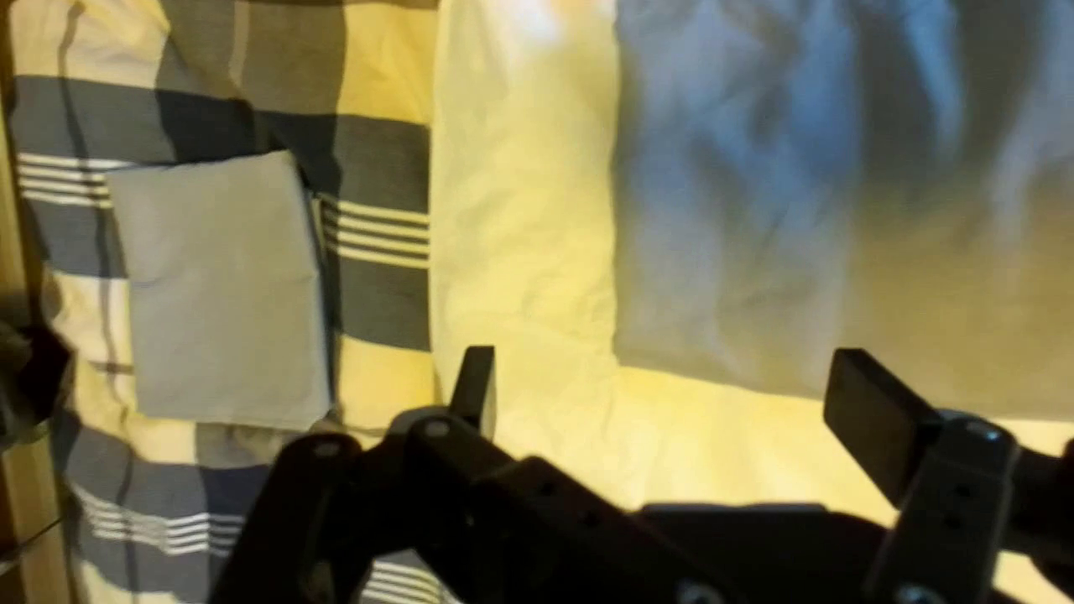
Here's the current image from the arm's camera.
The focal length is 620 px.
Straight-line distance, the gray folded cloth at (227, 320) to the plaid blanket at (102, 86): 0.19 m.
